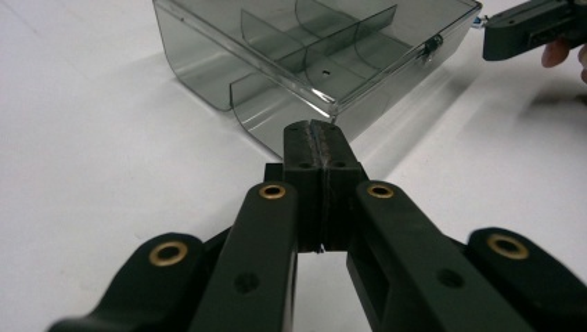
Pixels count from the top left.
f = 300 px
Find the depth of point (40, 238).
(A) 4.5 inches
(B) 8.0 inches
(A) 4.5 inches
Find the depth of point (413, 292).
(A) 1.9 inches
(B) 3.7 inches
(A) 1.9 inches
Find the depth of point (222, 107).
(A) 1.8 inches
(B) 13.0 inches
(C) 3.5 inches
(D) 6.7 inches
(D) 6.7 inches
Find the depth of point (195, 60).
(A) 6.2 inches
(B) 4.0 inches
(A) 6.2 inches
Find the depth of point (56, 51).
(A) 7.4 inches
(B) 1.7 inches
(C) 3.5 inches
(A) 7.4 inches
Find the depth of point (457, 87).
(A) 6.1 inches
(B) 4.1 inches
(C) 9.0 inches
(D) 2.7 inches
(C) 9.0 inches
